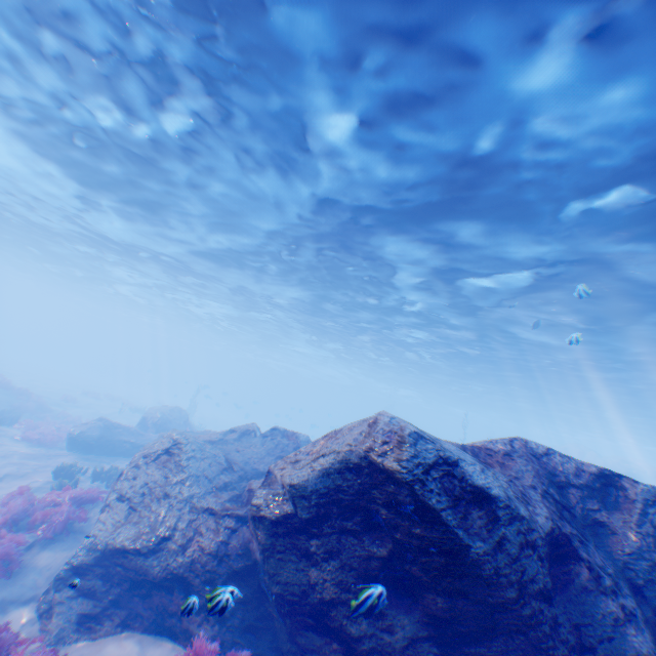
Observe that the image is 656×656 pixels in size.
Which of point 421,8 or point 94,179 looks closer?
point 421,8

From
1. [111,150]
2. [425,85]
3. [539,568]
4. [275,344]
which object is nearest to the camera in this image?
[539,568]

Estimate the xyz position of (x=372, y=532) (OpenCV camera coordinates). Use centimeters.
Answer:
(63, 291, 466)

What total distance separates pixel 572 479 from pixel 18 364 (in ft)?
208

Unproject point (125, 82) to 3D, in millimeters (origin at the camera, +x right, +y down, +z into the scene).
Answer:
(-6047, -7332, 9797)

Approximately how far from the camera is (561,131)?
766cm

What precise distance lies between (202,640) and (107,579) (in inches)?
140

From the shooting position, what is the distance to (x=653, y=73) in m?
6.16

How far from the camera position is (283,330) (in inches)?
1474

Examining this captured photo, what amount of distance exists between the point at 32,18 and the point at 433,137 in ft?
36.2

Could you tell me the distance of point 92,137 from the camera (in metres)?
12.8

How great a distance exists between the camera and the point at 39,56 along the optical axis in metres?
9.77

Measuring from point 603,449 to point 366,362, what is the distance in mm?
51466

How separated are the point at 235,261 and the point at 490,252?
15.0 meters

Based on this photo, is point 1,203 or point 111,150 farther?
point 1,203

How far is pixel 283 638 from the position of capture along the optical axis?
18.3 ft

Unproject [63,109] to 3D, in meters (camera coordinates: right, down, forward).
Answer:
(-9.45, -7.81, 11.70)

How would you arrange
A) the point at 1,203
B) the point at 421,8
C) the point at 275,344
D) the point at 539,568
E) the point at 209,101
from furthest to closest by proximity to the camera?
1. the point at 275,344
2. the point at 1,203
3. the point at 209,101
4. the point at 421,8
5. the point at 539,568

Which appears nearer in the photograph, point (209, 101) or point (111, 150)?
point (209, 101)

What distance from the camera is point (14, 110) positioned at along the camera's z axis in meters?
12.5

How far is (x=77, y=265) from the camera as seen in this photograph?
115 ft

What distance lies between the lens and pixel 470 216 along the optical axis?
36.8 ft

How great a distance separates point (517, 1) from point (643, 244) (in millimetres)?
8548
